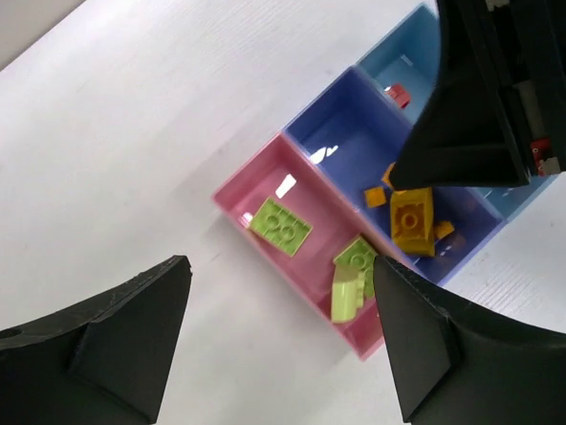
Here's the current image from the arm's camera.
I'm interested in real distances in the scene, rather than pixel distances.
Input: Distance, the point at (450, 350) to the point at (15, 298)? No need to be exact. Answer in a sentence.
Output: The direct distance between the point at (450, 350) and the point at (15, 298) works out to 40 cm.
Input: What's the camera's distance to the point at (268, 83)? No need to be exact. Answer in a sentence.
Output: As far as I can tell, the point at (268, 83) is 36 cm from the camera.
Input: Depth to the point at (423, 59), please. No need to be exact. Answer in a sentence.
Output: Looking through the camera, the point at (423, 59) is about 34 cm away.
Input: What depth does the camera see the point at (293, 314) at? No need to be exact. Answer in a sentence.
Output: The picture puts the point at (293, 314) at a depth of 34 cm.
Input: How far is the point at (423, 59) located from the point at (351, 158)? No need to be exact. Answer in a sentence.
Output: Measured in 3D, the distance from the point at (423, 59) to the point at (351, 158) is 11 cm.
